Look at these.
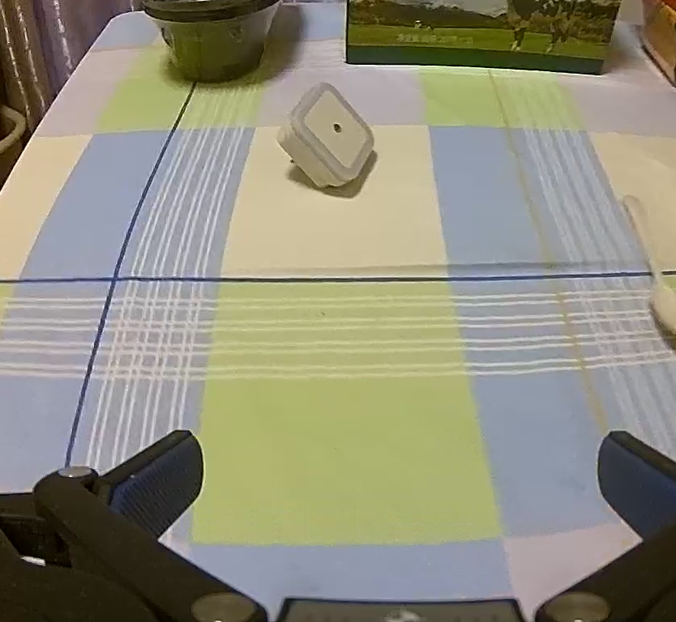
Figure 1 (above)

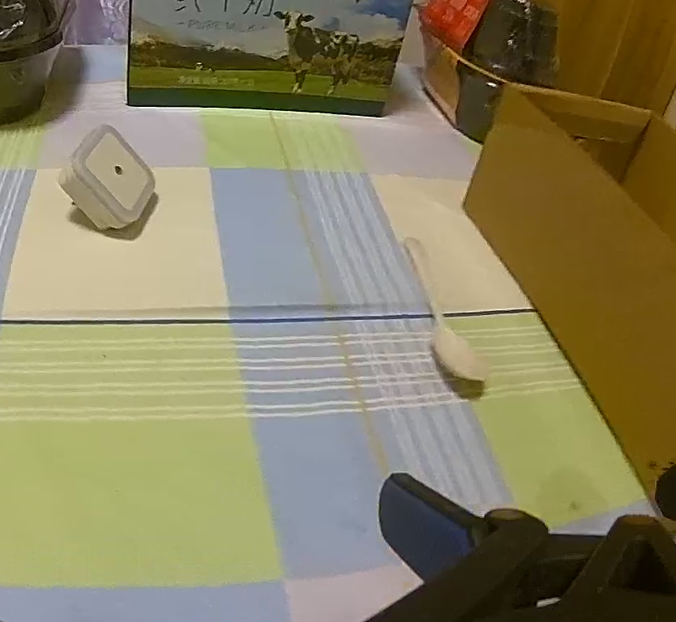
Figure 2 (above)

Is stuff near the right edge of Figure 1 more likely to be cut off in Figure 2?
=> no
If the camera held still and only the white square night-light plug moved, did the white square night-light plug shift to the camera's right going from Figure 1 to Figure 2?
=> no
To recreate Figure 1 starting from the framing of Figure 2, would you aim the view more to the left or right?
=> left
